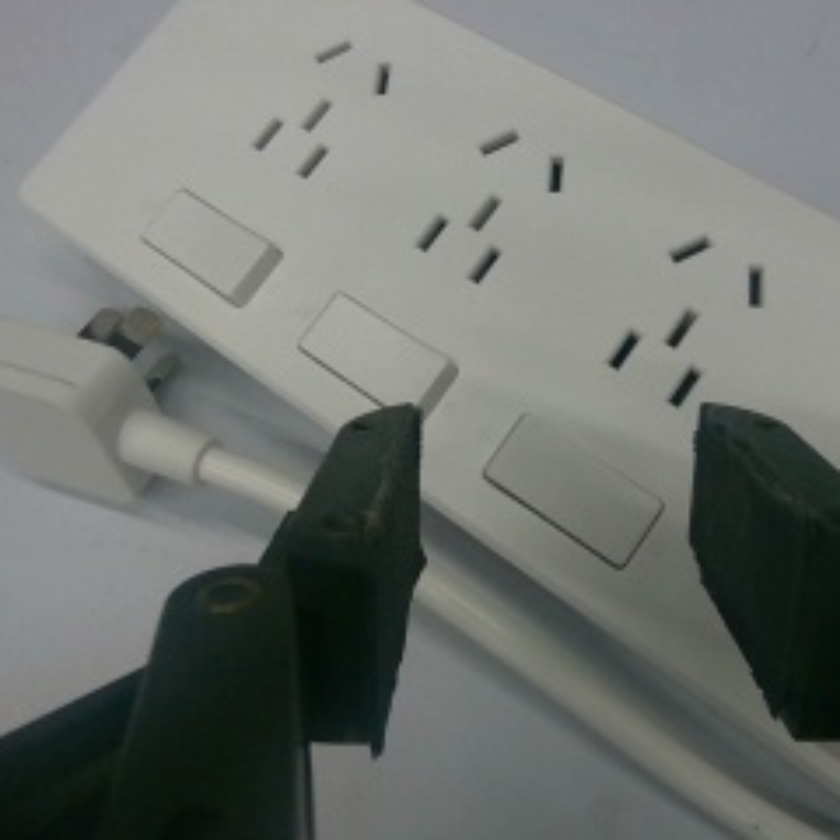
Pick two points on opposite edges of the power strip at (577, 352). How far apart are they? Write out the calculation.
Actual size ≈ 8.2 cm
Opposite edges: (463, 527), (705, 159)
Size in the image = √((705 - 463)² + (527 - 159)²) = 440 px
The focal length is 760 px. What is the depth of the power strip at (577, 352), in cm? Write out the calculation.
Depth = focal length · actual size / size in the image = 760 · 8.2 / 440 = 14.2 cm
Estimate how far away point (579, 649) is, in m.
0.144
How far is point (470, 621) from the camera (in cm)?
13.5
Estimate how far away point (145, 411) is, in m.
0.148
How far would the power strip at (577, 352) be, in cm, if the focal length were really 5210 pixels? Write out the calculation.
Depth = focal length · actual size / size in the image = 5210 · 8.2 / 440 = 97.1 cm
